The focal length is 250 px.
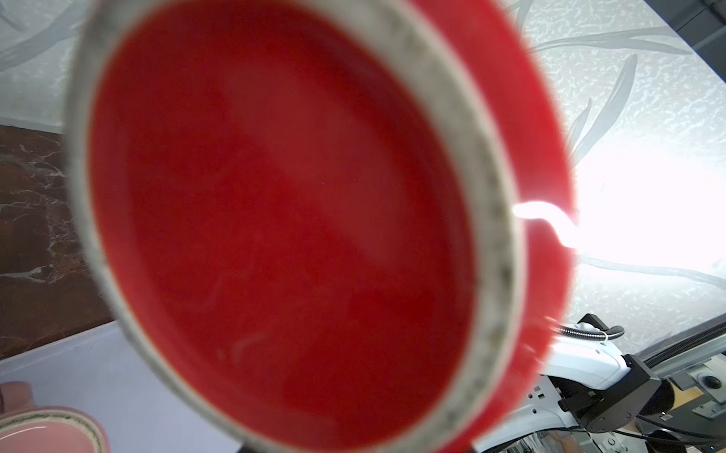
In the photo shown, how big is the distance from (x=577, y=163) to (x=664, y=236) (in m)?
0.233

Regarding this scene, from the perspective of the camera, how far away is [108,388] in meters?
0.273

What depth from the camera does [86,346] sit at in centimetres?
27.9

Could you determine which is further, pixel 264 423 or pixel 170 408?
pixel 170 408

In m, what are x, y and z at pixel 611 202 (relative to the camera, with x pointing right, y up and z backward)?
(0.588, 0.050, -0.597)

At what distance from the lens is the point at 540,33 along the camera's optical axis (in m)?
0.610

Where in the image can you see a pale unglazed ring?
(282, 220)

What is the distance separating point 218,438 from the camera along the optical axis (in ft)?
1.052

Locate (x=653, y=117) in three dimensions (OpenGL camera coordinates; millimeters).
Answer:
(643, 222, -559)

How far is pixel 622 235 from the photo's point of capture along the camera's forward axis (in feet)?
1.956

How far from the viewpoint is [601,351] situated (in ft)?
1.044

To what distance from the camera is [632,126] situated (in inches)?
22.51

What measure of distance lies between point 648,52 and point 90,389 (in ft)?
3.532

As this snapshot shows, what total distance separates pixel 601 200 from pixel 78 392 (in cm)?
94.6

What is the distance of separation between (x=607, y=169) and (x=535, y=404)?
0.534 metres

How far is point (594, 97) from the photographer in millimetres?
589

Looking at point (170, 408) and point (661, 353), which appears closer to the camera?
point (170, 408)
